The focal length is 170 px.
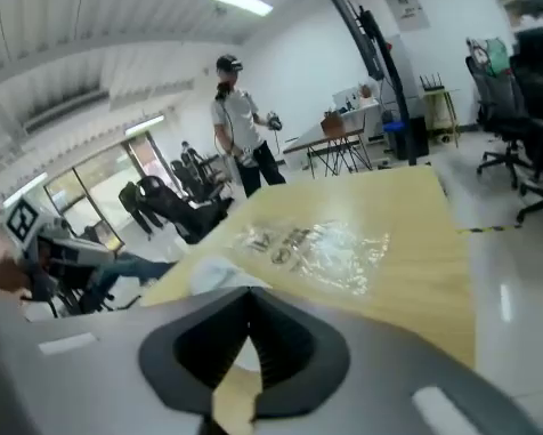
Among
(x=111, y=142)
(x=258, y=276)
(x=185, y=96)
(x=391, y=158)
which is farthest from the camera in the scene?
(x=185, y=96)

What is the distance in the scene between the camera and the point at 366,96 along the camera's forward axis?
1601 millimetres

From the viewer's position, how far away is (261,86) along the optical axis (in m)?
2.905

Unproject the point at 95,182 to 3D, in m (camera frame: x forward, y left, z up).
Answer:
(3.122, 4.608, 0.840)

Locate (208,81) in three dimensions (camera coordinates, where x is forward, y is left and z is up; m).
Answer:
(3.342, 1.518, 3.373)

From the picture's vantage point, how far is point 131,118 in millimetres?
3313

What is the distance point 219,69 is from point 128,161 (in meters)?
4.643

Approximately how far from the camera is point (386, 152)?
86.58 inches

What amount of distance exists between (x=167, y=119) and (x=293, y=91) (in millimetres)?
4101

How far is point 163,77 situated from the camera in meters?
2.533

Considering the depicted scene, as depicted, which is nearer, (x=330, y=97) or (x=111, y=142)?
(x=330, y=97)

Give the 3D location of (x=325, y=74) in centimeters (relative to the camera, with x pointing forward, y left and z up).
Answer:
(229.6, -97.0, 235.0)

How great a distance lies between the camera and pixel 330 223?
0.363 m

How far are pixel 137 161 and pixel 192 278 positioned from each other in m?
5.493

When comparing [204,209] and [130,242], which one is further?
[130,242]

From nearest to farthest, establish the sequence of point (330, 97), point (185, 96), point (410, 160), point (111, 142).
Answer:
point (410, 160) < point (330, 97) < point (111, 142) < point (185, 96)

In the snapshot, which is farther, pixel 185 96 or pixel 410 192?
pixel 185 96

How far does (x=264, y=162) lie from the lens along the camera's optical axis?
1556mm

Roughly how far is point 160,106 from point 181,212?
4632 mm

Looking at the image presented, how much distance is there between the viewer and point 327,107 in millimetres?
2641

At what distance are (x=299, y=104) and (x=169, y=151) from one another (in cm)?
419.4

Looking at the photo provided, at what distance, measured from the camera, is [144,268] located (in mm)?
1428

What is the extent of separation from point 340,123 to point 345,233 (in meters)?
1.323
